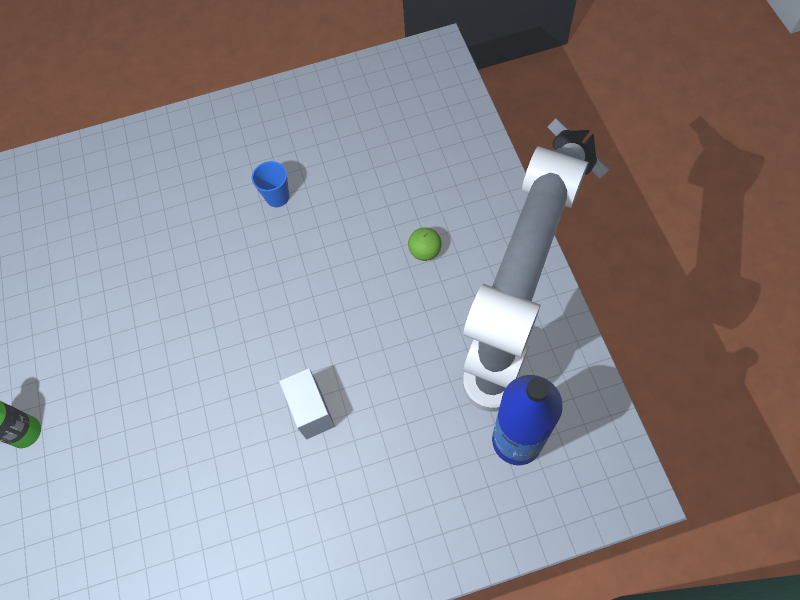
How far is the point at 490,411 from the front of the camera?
126.6cm

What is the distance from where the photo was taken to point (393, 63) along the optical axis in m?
1.608

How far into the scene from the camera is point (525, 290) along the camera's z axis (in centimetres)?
98.5

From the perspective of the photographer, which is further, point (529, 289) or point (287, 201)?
point (287, 201)

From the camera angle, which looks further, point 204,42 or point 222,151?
point 204,42

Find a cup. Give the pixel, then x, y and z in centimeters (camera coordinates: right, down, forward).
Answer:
(269, 180), at (-26.8, -24.5, 146.4)

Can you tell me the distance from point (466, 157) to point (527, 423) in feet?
2.230

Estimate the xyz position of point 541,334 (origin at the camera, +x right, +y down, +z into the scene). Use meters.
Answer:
(0.263, 0.064, 1.324)

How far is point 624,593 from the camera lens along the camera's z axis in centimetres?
180.3

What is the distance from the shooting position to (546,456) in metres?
1.233

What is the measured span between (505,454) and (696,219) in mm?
1372

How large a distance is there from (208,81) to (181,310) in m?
1.448

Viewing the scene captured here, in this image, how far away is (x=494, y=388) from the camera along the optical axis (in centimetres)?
121.0

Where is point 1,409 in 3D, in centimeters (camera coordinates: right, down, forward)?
(-66.5, 18.3, 119.1)

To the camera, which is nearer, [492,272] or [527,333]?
[527,333]

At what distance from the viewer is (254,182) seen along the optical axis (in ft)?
4.626

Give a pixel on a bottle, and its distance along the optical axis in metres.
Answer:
(526, 419), 1.003 metres

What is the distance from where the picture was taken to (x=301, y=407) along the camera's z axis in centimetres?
120.4

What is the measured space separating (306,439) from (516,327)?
504 millimetres
